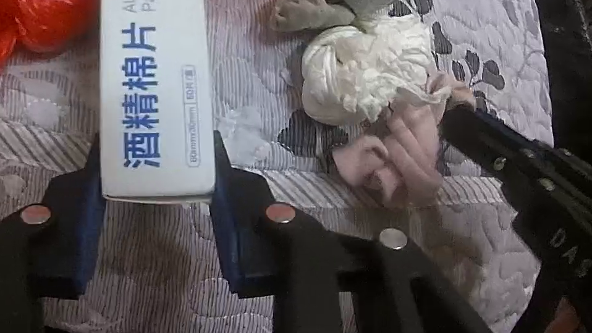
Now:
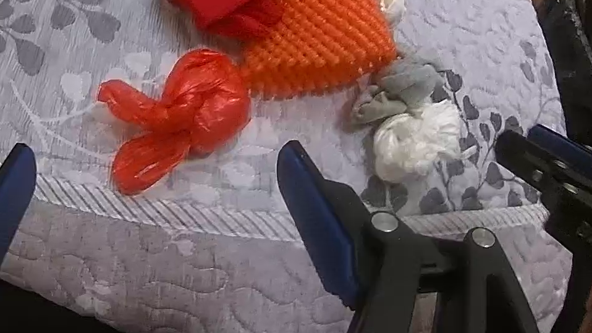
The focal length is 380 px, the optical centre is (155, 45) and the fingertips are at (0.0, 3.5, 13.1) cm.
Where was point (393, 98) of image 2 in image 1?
[335, 1]
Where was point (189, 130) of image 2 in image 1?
[13, 15]
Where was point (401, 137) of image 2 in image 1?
[343, 58]
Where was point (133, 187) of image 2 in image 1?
out of view
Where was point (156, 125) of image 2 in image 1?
out of view
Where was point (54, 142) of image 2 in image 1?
out of view
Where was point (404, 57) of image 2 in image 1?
out of view
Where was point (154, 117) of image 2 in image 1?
out of view
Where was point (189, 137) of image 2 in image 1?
[14, 26]
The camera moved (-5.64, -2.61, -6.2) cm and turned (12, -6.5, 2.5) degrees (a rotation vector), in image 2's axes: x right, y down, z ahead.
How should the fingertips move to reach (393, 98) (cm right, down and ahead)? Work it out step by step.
In image 1: (335, 1)
Lens distortion: too large to triangulate
Depth by eye ≈ 20.8 cm
Right of the camera ≈ 15.3 cm
Down from the camera ≈ 3.4 cm
From the fingertips = (right, down, depth) - fingertips = (15.3, 3.4, 20.8) - (0.0, 3.5, 13.1) = (15.3, -0.1, 7.7) cm
Is that point where the fingertips would close? no
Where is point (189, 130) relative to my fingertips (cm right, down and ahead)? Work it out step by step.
In image 1: (13, 15)
Lens distortion: small
With the camera's turn undone = (13, 15) rotated by (-12, 6.5, -2.5) degrees = (60, 100)
Disparity in x = 60 - 189 = -129 px
Pixels from centre = 60 - 155 = -95 px
Depth = (focal length * move right - pixels from centre * move ahead) / disparity = (380 * (-5.64) - (-95) * (-6.2)) / (-129) = (-2143.2 - 589) / (-129) = -2732.2 / (-129) = 21.2 cm
Right of the camera ≈ 1.9 cm
Down from the camera ≈ 4.9 cm
From the fingertips = (right, down, depth) - fingertips = (1.9, 4.9, 21.2) - (0.0, 3.5, 13.1) = (1.9, 1.4, 8.1) cm
Is that point where the fingertips would close? no
